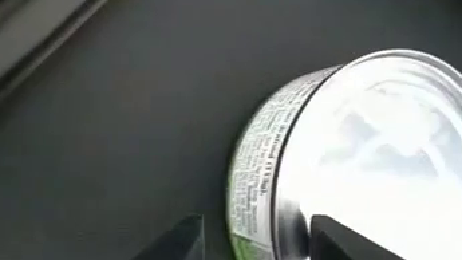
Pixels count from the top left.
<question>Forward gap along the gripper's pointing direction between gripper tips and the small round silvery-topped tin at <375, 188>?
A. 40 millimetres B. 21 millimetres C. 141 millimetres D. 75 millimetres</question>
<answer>B</answer>
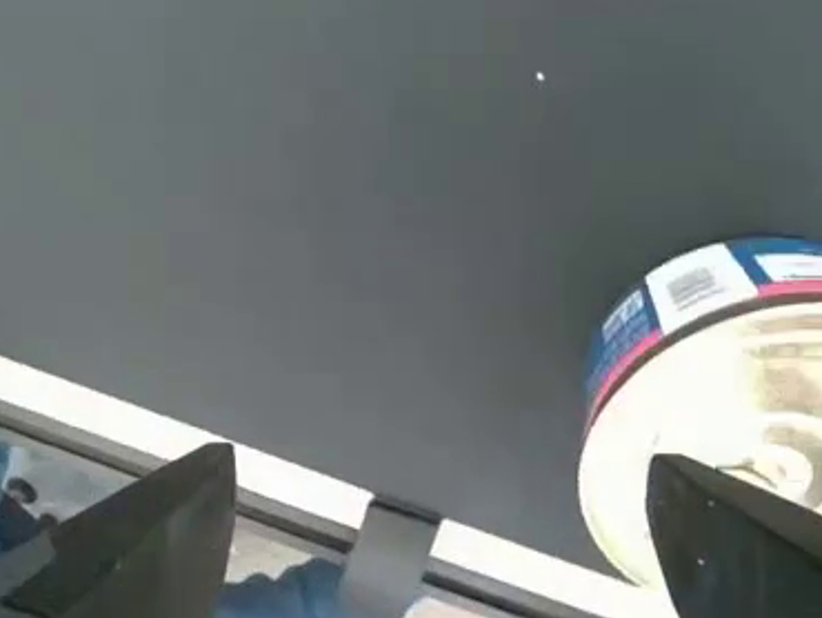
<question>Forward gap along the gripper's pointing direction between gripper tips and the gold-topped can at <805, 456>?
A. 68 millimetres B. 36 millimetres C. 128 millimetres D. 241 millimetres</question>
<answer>B</answer>
